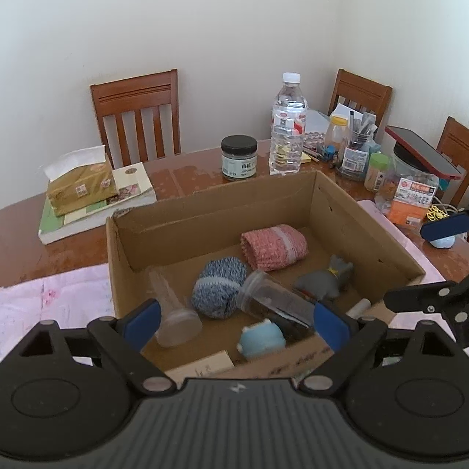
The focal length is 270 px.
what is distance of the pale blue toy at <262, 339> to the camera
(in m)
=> 0.254 meters
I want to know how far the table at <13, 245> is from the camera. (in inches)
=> 15.8 inches
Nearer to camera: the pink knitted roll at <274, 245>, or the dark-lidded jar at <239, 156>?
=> The pink knitted roll
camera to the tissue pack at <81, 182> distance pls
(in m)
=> 0.418 meters
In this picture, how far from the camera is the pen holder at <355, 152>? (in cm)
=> 52.2 centimeters
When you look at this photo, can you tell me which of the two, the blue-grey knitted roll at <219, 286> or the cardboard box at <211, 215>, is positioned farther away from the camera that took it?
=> The cardboard box
